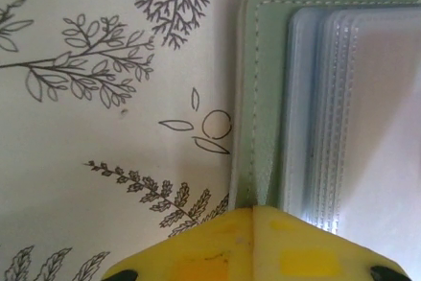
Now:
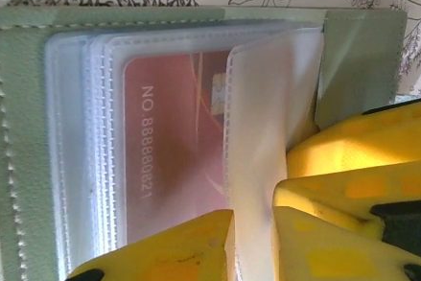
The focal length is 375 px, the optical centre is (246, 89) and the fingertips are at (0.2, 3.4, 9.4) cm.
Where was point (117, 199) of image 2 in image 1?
[335, 164]
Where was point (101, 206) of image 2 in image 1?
[319, 171]
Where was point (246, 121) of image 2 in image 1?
out of view
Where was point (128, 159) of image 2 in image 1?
[349, 127]
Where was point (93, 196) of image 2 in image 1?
[313, 160]
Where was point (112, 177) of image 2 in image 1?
[334, 144]
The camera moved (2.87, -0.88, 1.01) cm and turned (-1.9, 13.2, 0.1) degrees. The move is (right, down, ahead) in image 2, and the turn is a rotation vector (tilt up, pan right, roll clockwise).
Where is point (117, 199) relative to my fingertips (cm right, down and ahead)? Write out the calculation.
Match in image 1: (335, 164)
Lens distortion: small
With the camera's turn undone = (335, 164) rotated by (1.9, -13.2, -0.1) degrees = (247, 149)
Disparity in x = 247 - 117 = 130 px
Pixels from centre = 247 - 246 = 1 px
Depth = (focal length * move right - pixels from centre * move ahead) / disparity = (375 * 2.87 - 1 * 1.01) / 130 = (1076.25 - 1.01) / 130 = 1075.24 / 130 = 8.3 cm
Right of the camera = (x - centre x) * depth / focal length = (117 - 246) * 8.3 / 375 = -2.9 cm
Down from the camera = (y - centre y) * depth / focal length = (199 - 89) * 8.3 / 375 = 2.4 cm
From the fingertips = (right, down, depth) - fingertips = (-2.9, 2.4, 8.3) - (0.2, 3.4, 9.4) = (-3.1, -1.0, -1.1) cm
Between the fingers? maybe
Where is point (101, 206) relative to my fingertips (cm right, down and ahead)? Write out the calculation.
Match in image 1: (319, 171)
Lens distortion: small
With the camera's turn undone = (319, 171) rotated by (1.9, -13.2, -0.1) degrees = (232, 157)
Disparity in x = 232 - 101 = 131 px
Pixels from centre = 232 - 246 = -14 px
Depth = (focal length * move right - pixels from centre * move ahead) / disparity = (375 * 2.87 - (-14) * 1.01) / 131 = (1076.25 - (-14.14)) / 131 = 1090.39 / 131 = 8.3 cm
Right of the camera = (x - centre x) * depth / focal length = (101 - 246) * 8.3 / 375 = -3.2 cm
Down from the camera = (y - centre y) * depth / focal length = (206 - 89) * 8.3 / 375 = 2.6 cm
From the fingertips = (right, down, depth) - fingertips = (-3.2, 2.6, 8.3) - (0.2, 3.4, 9.4) = (-3.4, -0.8, -1.1) cm
Between the fingers? maybe
